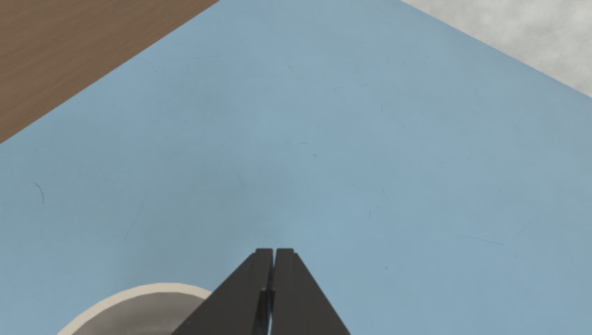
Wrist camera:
more distant of the point at (12, 116) / the point at (590, 237) - The point at (12, 116).
the point at (58, 72) camera depth - 1442 millimetres.
nearer of the point at (588, 2) and the point at (393, 86) - The point at (393, 86).
foreground pick, the point at (480, 5) vs the point at (412, 76) - The point at (412, 76).
range the point at (12, 116) to the point at (58, 72) - 288 millimetres.
